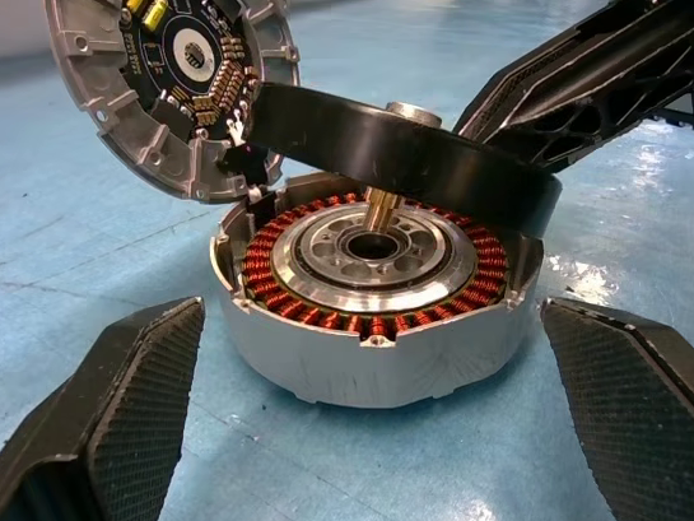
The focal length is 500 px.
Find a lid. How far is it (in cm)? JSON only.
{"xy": [166, 50], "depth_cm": 14.7}
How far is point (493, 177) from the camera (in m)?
0.103
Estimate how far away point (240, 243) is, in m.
0.160
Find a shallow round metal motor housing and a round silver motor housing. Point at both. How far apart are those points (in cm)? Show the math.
Shallow round metal motor housing: pixel (354, 364), depth ≈ 11.4 cm
Round silver motor housing: pixel (326, 366), depth ≈ 11.7 cm
Difference in the image plane ≈ 0.6 cm
Depth difference = 11.7 − 11.4 = 0.3 cm
Distance = √(difference in the image plane² + depth difference²) = √(0.6² + 0.3²) = 0.7 cm
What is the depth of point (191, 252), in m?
0.201
